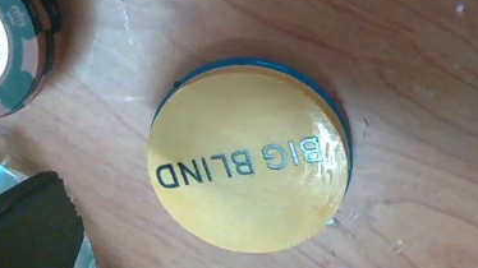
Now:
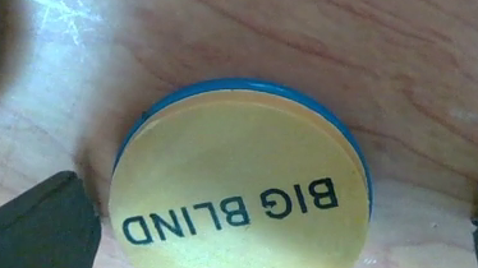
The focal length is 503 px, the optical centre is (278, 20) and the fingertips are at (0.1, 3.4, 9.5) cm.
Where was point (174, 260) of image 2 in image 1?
[195, 202]
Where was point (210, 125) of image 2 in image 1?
[223, 91]
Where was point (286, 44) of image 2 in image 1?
[284, 31]
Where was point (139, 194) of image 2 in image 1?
[169, 147]
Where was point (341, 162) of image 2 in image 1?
[325, 125]
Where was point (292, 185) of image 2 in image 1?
[286, 142]
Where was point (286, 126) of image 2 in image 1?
[282, 94]
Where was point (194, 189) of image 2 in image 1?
[211, 143]
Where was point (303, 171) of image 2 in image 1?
[295, 131]
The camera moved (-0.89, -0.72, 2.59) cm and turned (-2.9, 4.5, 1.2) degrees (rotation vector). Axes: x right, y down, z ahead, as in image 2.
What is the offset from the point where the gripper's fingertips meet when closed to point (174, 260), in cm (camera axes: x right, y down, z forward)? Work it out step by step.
Same point in image 1: (195, 202)
Lens distortion: small
Without the rotation = (195, 202) rotated by (2.9, -4.5, -1.2) degrees = (159, 178)
Shift in y = 178 − 260 = -82 px
Pixels from centre = 178 − 20 = 158 px
Depth = (focal length × move down − pixels from centre × move ahead) / shift = (503 × (-0.72) − 158 × 2.59) / (-82) = (-362.16 − 409.22) / (-82) = -771.38 / (-82) = 9.4 cm
Right of the camera = (x − centre x) × depth / focal length = (174 − 278) × 9.4 / 503 = -1.9 cm
Down from the camera = (y − centre y) × depth / focal length = (260 − 20) × 9.4 / 503 = 4.5 cm
From the fingertips = (right, down, depth) − fingertips = (-1.9, 4.5, 9.4) − (0.1, 3.4, 9.5) = (-2.0, 1.1, -0.1) cm
Between the fingers? maybe
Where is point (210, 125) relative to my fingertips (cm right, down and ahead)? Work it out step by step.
Same point in image 1: (223, 91)
Lens distortion: small
Without the rotation = (223, 91) rotated by (2.9, -4.5, -1.2) degrees = (184, 67)
Shift in y = 67 − 125 = -58 px
Pixels from centre = 67 − 20 = 47 px
Depth = (focal length × move down − pixels from centre × move ahead) / shift = (503 × (-0.72) − 47 × 2.59) / (-58) = (-362.16 − 121.73) / (-58) = -483.89 / (-58) = 8.3 cm
Right of the camera = (x − centre x) × depth / focal length = (210 − 278) × 8.3 / 503 = -1.1 cm
Down from the camera = (y − centre y) × depth / focal length = (125 − 20) × 8.3 / 503 = 1.7 cm
From the fingertips = (right, down, depth) − fingertips = (-1.1, 1.7, 8.3) − (0.1, 3.4, 9.5) = (-1.2, -1.7, -1.2) cm
Between the fingers? no
